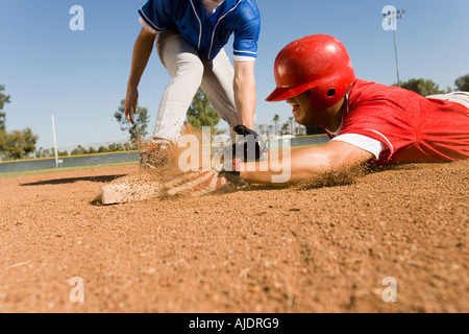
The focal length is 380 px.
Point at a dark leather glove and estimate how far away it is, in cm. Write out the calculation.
Position in the image: (248, 145)
Opposite edges: (235, 126), (258, 160)
Apparent size = √((258 − 235)² + (160 − 126)²) = 41 px
True size ≈ 15.3 cm
Distance = focal length × true size / apparent size = 380 × 15.3 / 41 = 141.8 cm
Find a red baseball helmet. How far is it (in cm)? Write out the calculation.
Position in the image: (314, 71)
Opposite edges: (275, 77), (351, 64)
Apparent size = √((351 − 275)² + (77 − 64)²) = 77 px
True size ≈ 28.9 cm
Distance = focal length × true size / apparent size = 380 × 28.9 / 77 = 142.6 cm
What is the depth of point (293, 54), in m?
1.425
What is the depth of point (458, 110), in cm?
154.9
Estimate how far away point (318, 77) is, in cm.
140.1
